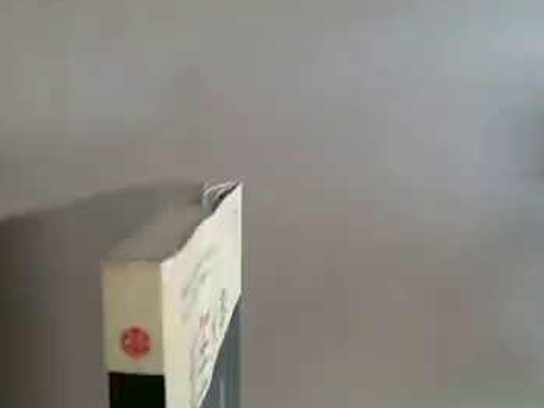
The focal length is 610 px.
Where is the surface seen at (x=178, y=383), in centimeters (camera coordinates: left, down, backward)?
(1.8, 3.5, -11.5)

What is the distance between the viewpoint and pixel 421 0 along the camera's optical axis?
568 mm

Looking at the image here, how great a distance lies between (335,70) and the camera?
0.47 metres

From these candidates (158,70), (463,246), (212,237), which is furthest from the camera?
(463,246)

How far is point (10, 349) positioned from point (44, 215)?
0.07m

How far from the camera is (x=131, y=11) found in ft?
1.05

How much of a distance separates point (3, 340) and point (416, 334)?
426 millimetres

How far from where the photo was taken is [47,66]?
0.926ft

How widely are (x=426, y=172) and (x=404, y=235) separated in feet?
0.23

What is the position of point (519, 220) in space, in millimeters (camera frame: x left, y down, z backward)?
(-308, 22, -795)

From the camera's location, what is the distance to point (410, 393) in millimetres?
590

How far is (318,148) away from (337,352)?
16.4 cm

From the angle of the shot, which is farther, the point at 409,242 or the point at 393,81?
the point at 409,242

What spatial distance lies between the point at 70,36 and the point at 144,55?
4.6 centimetres

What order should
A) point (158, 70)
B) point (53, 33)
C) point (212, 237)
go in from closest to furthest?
point (212, 237) < point (53, 33) < point (158, 70)

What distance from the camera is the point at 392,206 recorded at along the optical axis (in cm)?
54.5

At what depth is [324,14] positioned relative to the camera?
17.90 inches

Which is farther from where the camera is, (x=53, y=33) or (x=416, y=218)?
(x=416, y=218)

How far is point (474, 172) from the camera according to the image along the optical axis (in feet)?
2.23

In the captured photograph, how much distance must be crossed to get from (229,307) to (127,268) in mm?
89

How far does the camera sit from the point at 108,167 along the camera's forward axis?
311 millimetres

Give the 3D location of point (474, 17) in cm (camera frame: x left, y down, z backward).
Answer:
(-20.4, -18.8, -65.6)

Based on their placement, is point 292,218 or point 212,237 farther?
point 292,218
